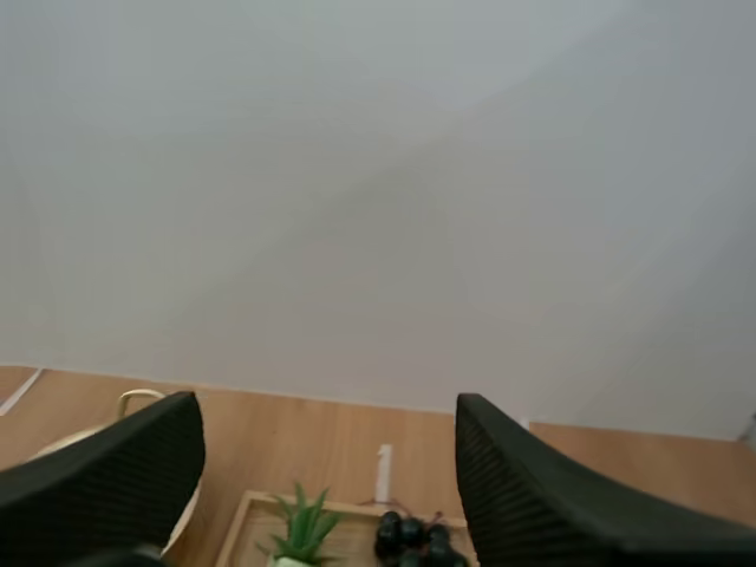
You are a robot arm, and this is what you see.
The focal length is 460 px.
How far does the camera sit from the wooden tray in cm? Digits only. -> 42.6
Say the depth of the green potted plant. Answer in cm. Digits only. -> 36.8
